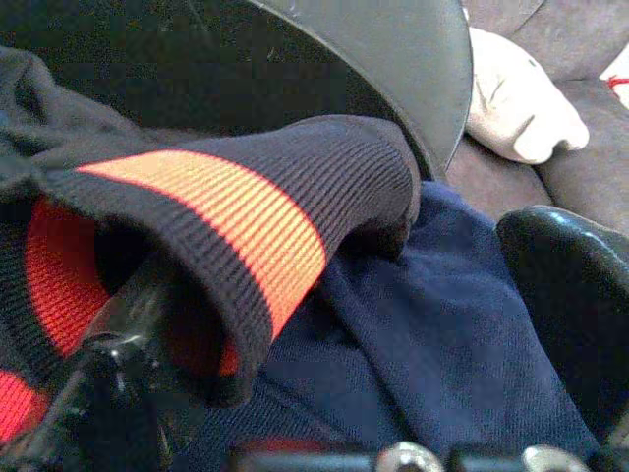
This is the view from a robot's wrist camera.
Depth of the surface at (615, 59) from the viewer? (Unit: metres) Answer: about 0.957 m
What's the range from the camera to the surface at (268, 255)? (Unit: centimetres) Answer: about 6.3 cm
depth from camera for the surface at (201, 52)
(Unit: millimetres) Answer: about 286 mm
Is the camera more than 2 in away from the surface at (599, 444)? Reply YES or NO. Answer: YES
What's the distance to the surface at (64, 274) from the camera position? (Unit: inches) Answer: about 3.4 in
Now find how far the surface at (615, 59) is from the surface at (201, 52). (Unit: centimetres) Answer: about 109.2 cm
